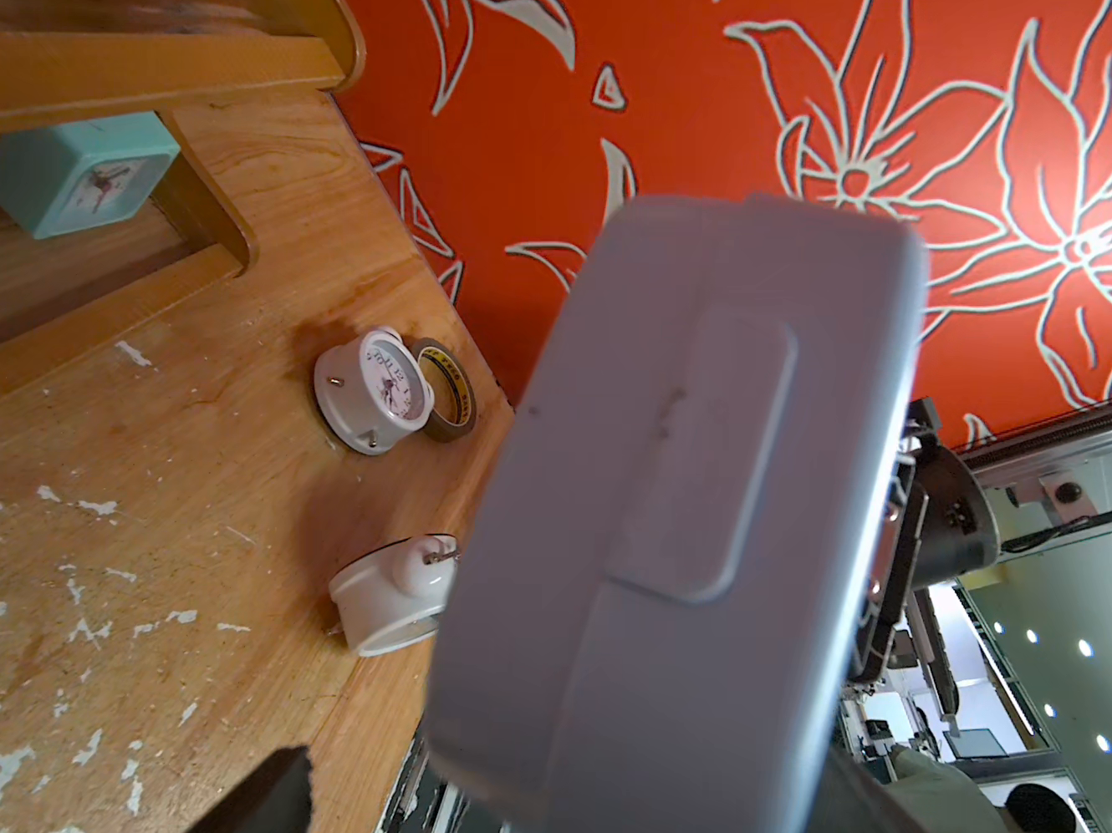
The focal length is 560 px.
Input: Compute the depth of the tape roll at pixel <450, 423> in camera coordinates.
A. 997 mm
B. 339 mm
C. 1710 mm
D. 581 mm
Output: D
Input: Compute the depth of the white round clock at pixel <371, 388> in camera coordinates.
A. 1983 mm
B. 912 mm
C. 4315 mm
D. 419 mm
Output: D
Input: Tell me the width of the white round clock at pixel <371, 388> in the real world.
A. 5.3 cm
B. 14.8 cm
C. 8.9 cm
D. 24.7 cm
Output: C
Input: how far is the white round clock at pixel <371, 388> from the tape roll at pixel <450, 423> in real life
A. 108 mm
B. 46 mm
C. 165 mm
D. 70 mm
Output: C
